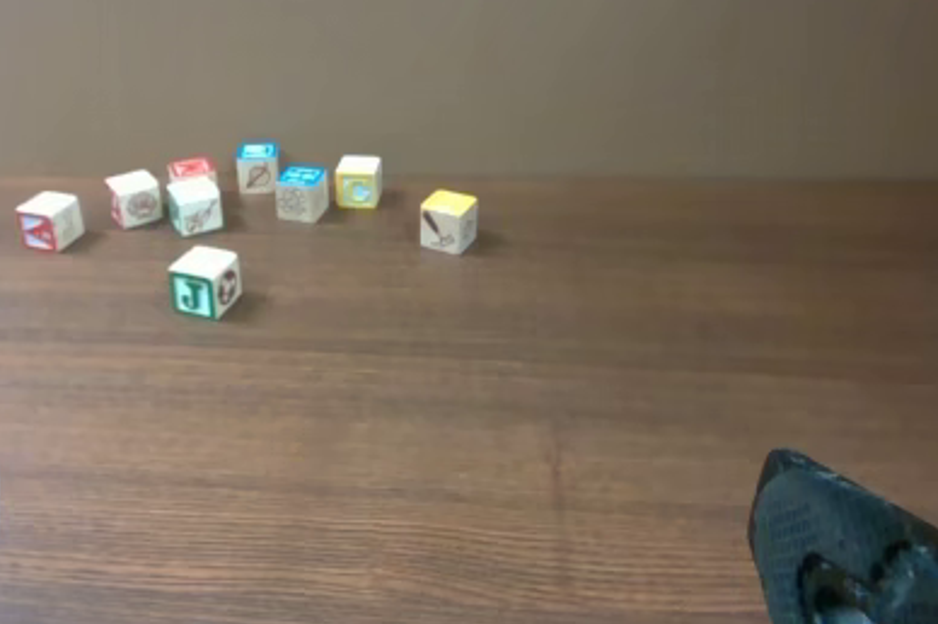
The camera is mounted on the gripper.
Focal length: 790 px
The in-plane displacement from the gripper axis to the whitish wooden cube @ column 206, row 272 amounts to 9.9 centimetres left and 15.6 centimetres down.
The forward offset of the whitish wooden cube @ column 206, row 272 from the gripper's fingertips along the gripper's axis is 32.3 centimetres.
